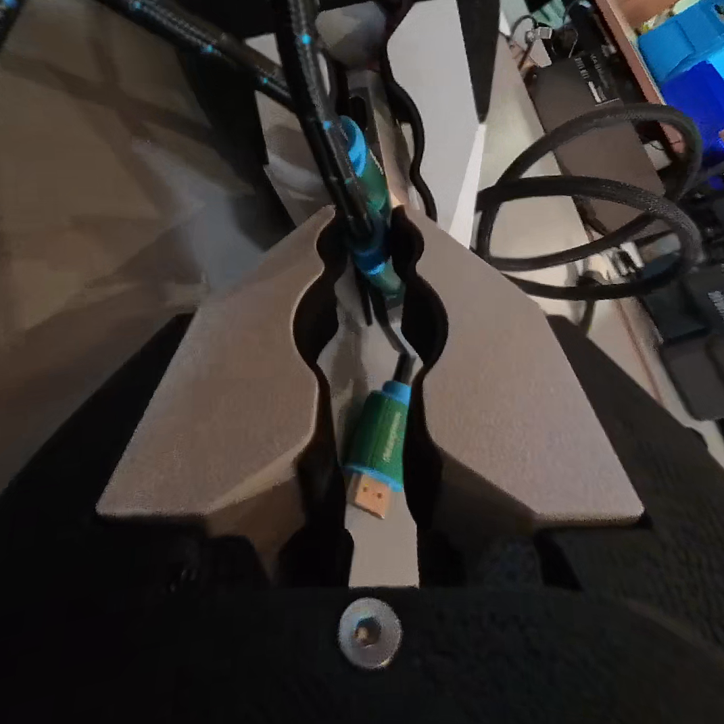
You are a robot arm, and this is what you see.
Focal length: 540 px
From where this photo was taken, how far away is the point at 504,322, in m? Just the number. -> 0.093
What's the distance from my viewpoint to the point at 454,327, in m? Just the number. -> 0.092
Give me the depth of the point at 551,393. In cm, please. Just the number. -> 8.1
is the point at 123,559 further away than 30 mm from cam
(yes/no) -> Yes
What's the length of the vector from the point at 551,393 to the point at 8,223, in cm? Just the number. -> 12.4
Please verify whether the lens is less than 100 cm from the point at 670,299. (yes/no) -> Yes
